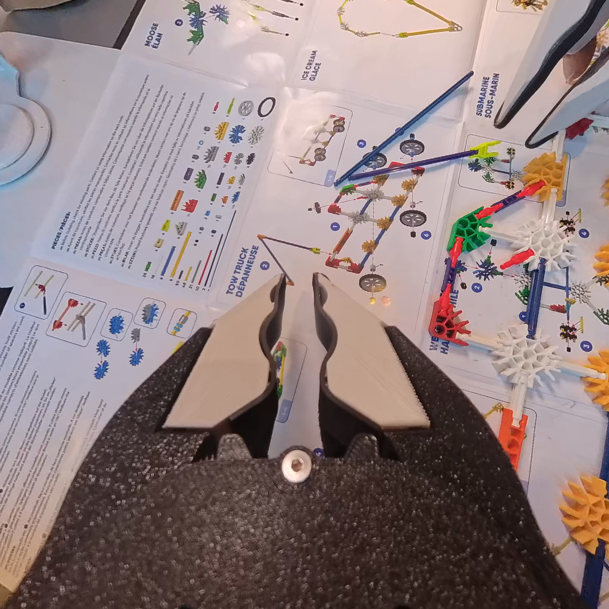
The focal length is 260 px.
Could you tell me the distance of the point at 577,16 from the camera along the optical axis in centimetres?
13.2

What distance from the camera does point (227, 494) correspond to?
48 mm

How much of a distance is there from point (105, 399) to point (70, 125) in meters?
0.228

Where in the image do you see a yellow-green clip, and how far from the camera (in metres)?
(484, 150), 0.184 metres

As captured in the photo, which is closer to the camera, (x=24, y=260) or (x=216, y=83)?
(x=24, y=260)

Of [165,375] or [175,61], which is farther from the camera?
[175,61]

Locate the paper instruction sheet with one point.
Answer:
(204, 98)

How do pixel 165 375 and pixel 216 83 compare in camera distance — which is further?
pixel 216 83

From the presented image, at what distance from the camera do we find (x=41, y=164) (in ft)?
0.684

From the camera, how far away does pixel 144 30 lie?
22.7 cm

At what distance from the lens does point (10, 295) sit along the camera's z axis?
0.616 ft

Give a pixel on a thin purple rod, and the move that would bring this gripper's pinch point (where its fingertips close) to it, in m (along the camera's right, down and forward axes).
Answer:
(428, 162), offset (0.091, -0.090, 0.036)

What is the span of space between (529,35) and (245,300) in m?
0.316

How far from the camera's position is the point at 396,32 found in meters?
0.214

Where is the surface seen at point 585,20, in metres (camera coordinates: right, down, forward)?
(0.145, -0.147, 0.132)

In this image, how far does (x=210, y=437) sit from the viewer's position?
61mm

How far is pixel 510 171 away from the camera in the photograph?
188mm

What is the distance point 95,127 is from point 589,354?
1.308ft

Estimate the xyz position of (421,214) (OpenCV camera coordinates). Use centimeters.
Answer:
(8.5, -6.5, 18.5)

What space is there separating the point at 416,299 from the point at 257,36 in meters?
0.262

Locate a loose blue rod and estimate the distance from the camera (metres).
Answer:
(403, 129), 0.195 metres
